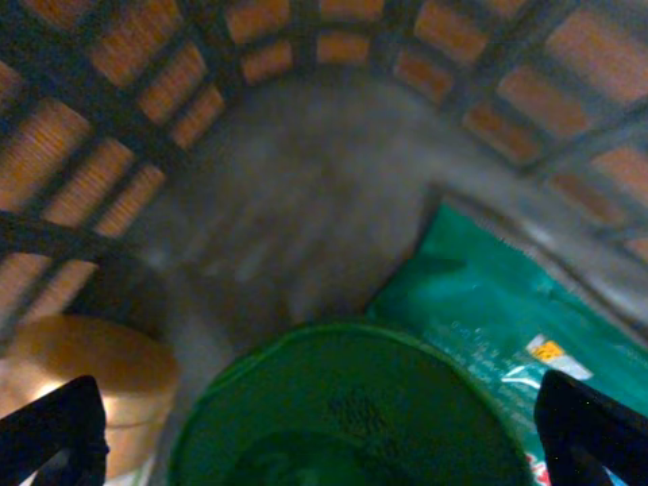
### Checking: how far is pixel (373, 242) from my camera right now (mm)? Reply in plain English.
From the lens, pixel (373, 242) is about 164 mm away.

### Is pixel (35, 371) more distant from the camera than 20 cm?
No

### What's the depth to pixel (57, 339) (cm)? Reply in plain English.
Pixel (57, 339) lies at roughly 12.2 cm from the camera.

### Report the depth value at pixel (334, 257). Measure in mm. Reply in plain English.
From where the picture was taken, pixel (334, 257) is about 163 mm away.

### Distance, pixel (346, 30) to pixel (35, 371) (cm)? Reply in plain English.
Going straight from pixel (346, 30) to pixel (35, 371) covers 12.7 cm.

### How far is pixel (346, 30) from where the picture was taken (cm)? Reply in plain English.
Pixel (346, 30) lies at roughly 13.1 cm from the camera.

